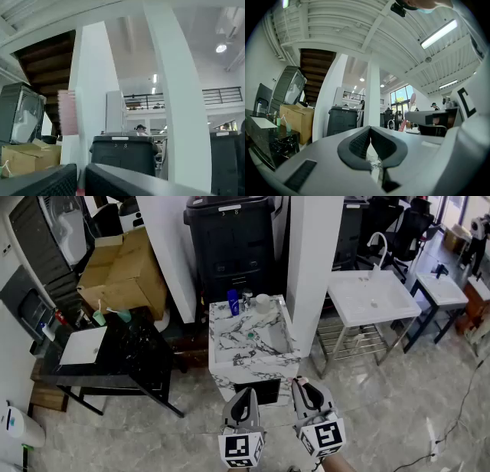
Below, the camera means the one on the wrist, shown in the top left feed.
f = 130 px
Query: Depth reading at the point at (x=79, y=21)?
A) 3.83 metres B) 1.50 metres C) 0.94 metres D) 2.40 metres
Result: B) 1.50 metres
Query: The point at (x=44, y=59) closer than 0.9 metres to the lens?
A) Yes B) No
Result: B) No
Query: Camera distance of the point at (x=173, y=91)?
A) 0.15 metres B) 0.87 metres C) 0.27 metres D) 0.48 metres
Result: B) 0.87 metres
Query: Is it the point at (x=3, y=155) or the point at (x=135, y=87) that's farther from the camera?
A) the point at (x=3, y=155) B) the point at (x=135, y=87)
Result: B) the point at (x=135, y=87)
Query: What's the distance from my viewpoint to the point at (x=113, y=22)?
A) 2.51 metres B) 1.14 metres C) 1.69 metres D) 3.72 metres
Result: D) 3.72 metres
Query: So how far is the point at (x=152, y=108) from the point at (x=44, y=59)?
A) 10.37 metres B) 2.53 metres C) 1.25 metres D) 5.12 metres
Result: D) 5.12 metres
